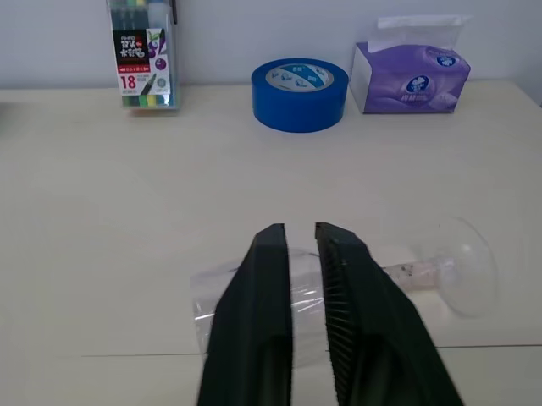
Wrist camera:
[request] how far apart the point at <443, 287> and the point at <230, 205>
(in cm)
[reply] 18.3 cm
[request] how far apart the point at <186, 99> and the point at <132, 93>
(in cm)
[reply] 7.5 cm
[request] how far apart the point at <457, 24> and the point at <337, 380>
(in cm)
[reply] 44.4 cm
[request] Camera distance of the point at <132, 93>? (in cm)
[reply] 40.1 cm
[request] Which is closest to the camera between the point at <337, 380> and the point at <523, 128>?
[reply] the point at <337, 380>
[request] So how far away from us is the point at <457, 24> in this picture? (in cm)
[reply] 38.0 cm
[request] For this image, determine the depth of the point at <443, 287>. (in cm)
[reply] 23.8 cm
